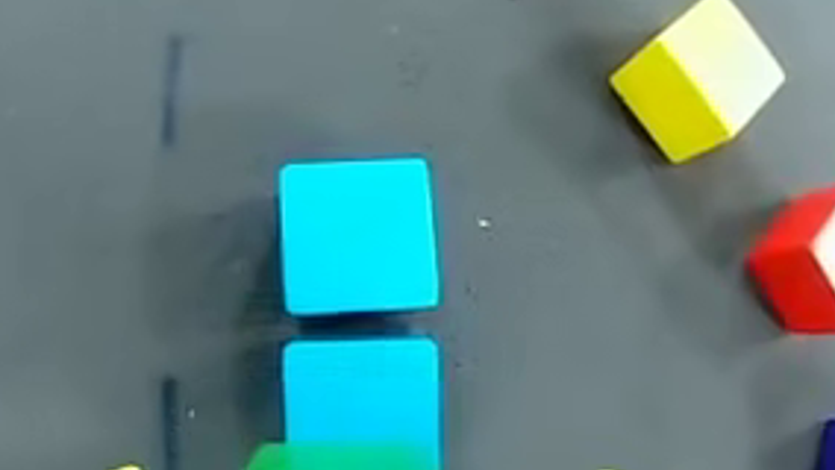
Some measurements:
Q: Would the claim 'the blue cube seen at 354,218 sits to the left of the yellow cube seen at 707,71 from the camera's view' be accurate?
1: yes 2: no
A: 1
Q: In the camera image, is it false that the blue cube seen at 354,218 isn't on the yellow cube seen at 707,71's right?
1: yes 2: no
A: 2
